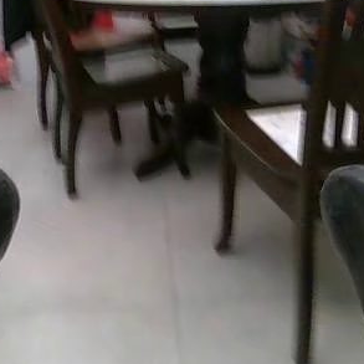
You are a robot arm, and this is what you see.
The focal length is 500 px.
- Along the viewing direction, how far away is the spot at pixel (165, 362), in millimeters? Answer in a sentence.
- Along the camera's viewing axis, the spot at pixel (165, 362) is 1045 millimeters out.
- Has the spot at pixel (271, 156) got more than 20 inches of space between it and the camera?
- Yes
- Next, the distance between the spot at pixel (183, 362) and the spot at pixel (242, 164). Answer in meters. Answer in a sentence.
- The spot at pixel (183, 362) and the spot at pixel (242, 164) are 0.437 meters apart.
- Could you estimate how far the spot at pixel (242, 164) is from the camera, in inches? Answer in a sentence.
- The spot at pixel (242, 164) sits 44.8 inches from the camera.
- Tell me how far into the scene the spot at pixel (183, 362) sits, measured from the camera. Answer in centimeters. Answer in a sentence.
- From the lens, the spot at pixel (183, 362) is about 104.6 centimeters away.
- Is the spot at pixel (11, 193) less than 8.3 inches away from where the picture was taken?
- Yes
